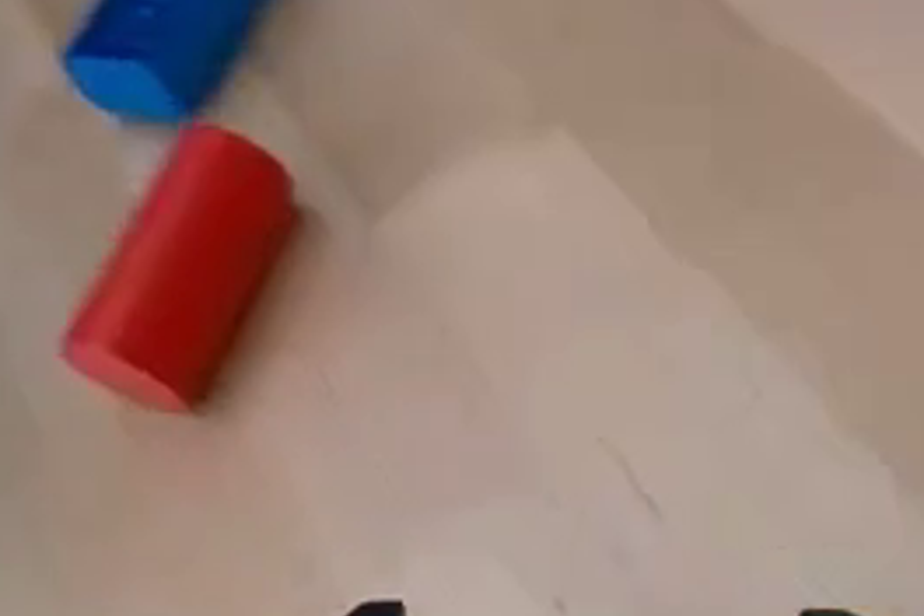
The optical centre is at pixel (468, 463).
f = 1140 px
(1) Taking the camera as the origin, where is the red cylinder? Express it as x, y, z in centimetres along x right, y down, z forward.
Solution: -5.5, -5.2, 24.7
